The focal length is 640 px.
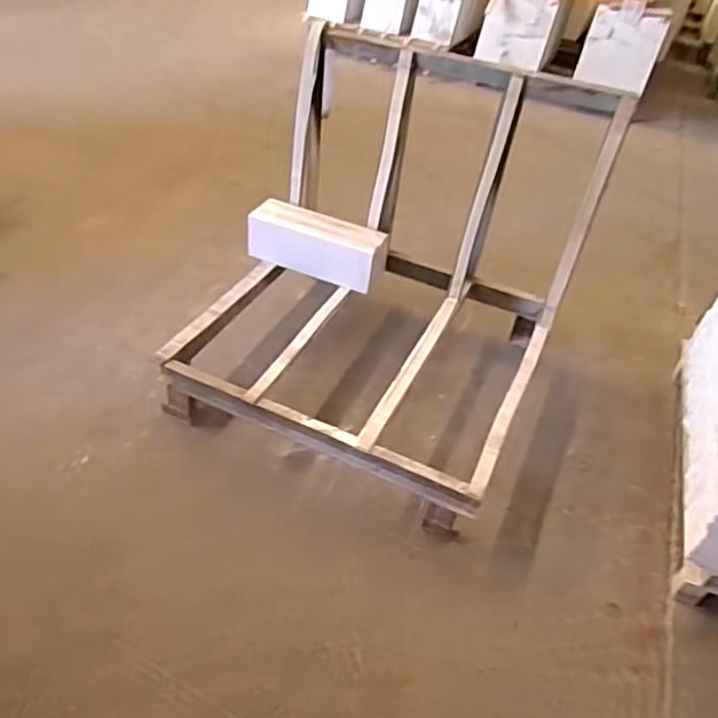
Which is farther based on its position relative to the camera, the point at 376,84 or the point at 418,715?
the point at 376,84

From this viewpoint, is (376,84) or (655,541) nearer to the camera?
(655,541)

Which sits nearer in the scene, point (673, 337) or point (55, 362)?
point (55, 362)

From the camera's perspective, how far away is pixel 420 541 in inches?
67.23

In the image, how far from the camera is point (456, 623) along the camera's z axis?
5.116 feet

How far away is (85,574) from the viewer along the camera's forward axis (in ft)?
5.11

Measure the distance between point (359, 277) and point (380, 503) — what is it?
0.78 m

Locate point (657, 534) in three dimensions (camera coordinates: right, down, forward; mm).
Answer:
(809, 478, 1765)

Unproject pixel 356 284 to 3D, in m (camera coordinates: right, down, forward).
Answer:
(-0.011, -0.247, 2.178)

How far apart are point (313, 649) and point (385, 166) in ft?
4.90

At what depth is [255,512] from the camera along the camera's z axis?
177.3 centimetres

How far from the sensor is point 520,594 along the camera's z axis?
1604mm

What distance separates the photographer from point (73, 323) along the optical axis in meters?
2.23

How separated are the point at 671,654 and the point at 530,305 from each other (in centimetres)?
120.2

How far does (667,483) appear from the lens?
1909 millimetres

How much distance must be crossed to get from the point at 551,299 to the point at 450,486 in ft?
2.58

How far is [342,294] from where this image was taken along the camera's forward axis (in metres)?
2.16

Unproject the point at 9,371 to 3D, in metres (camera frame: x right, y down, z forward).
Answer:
(-1.115, 0.041, 1.982)

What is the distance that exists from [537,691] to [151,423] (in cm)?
126.4

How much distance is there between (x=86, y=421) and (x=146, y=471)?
0.25 meters

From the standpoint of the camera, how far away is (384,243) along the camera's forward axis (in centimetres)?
219.2

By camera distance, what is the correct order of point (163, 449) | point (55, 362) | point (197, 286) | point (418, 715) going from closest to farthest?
1. point (418, 715)
2. point (163, 449)
3. point (55, 362)
4. point (197, 286)

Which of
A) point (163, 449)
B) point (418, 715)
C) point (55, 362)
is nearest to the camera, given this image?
point (418, 715)
